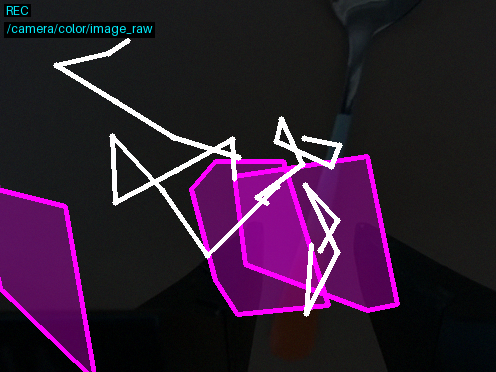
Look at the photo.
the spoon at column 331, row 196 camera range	0.131 m.
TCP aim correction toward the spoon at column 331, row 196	0.007 m right, then 0.006 m up.
